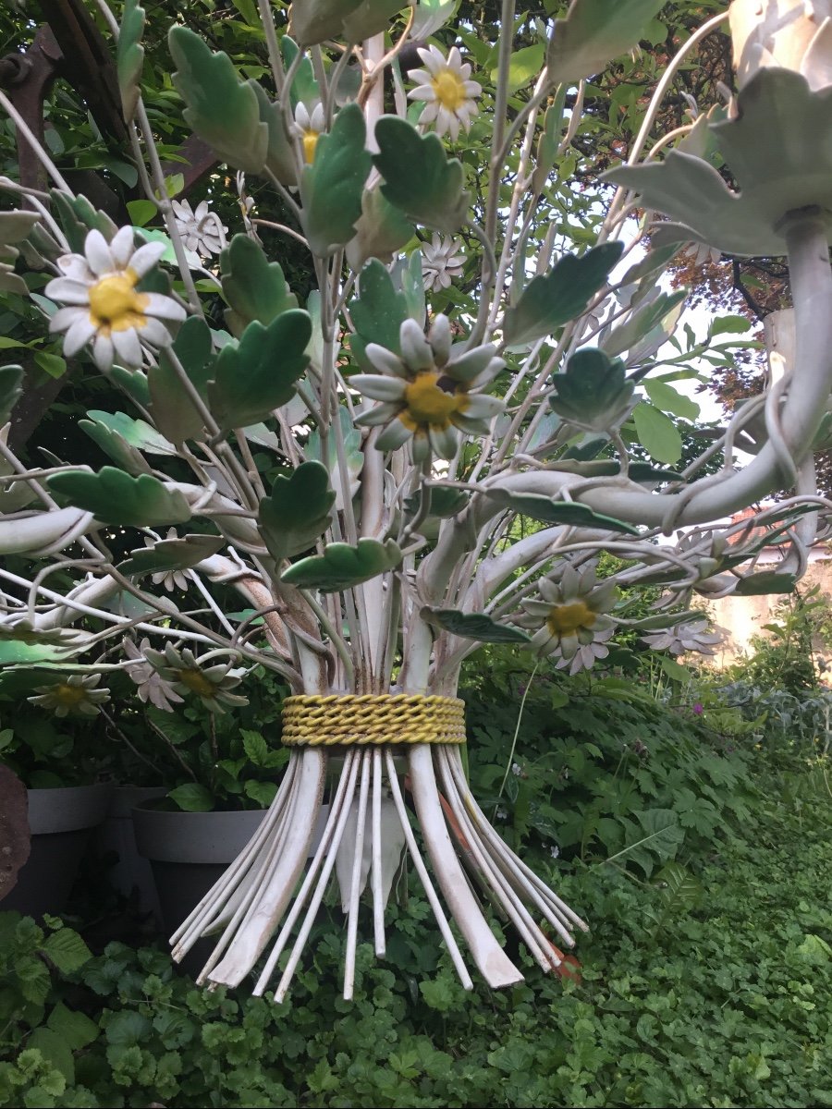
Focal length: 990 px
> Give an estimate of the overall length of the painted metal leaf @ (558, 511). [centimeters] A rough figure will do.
~7 cm.
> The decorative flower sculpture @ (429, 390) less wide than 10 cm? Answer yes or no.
Yes.
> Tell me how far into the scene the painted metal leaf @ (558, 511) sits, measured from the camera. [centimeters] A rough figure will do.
~45 cm.
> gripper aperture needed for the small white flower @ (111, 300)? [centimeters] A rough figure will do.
~6 cm.
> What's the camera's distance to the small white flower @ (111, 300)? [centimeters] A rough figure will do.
~44 cm.
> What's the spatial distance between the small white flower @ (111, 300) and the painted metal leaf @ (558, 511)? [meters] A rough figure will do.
~0.22 m.
